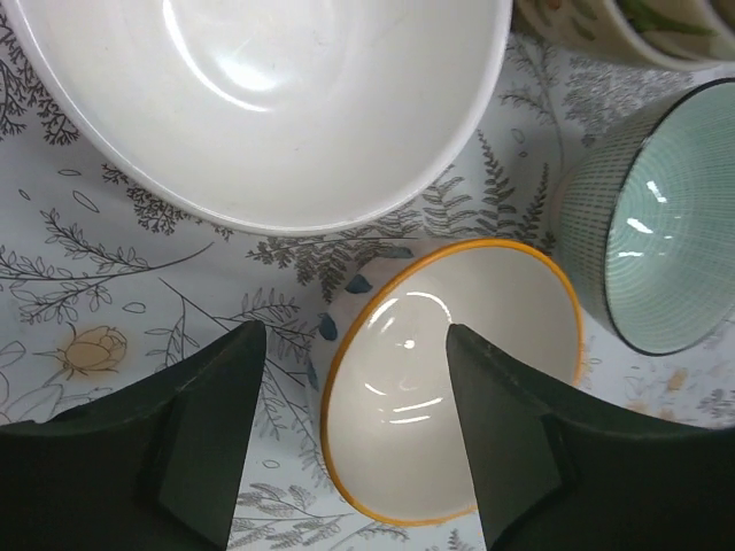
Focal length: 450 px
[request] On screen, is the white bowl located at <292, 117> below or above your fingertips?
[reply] above
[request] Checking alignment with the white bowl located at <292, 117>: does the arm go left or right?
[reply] left
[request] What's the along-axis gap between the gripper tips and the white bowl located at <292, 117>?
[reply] 54 mm
